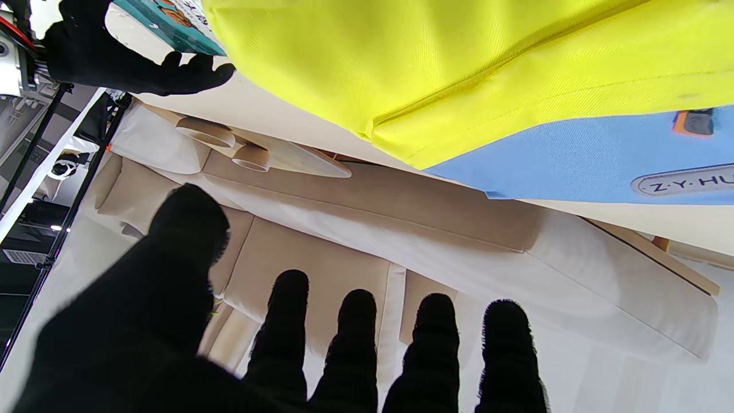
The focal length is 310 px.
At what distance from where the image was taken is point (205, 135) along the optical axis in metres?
0.900

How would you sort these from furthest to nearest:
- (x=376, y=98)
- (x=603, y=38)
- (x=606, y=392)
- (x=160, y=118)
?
(x=160, y=118) > (x=606, y=392) > (x=376, y=98) > (x=603, y=38)

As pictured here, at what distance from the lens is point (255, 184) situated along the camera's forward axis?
82.8 centimetres

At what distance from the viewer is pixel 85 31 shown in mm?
281

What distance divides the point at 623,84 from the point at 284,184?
69.4 cm

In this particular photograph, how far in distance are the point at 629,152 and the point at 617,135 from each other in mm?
18

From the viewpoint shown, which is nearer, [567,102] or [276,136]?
[567,102]

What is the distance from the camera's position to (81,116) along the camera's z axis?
1.223 metres

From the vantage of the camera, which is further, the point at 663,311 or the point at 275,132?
the point at 275,132

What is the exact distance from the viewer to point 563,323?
1.615 feet

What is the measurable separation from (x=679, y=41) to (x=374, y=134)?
193mm

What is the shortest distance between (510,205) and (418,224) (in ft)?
0.538

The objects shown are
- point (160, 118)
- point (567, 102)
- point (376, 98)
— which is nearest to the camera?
point (567, 102)

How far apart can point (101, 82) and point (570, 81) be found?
0.410 metres

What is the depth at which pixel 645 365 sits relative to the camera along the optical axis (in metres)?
0.455

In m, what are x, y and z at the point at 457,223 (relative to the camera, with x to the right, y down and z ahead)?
(0.192, 0.019, 0.566)

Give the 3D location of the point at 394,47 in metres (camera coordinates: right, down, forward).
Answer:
(0.027, -0.102, 0.192)

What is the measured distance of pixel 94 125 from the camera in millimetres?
1176

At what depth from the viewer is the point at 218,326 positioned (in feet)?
2.264

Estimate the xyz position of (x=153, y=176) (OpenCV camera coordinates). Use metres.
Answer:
(-0.602, -0.112, 0.950)

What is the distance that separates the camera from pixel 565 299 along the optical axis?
498mm

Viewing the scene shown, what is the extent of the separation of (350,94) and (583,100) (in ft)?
0.490
